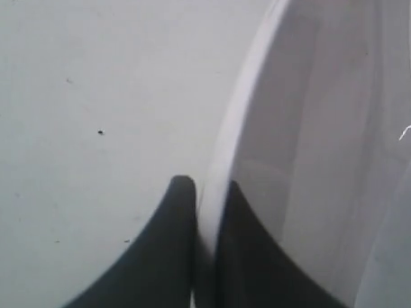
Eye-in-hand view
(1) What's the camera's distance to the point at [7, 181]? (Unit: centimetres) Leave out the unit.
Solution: 25.9
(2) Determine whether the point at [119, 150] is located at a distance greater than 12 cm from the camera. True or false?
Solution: true
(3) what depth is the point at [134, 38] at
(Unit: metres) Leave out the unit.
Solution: 0.294
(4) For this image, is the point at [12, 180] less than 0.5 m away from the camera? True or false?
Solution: true
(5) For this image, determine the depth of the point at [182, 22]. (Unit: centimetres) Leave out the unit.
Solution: 30.9
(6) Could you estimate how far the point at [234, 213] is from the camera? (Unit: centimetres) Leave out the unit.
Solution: 10.3
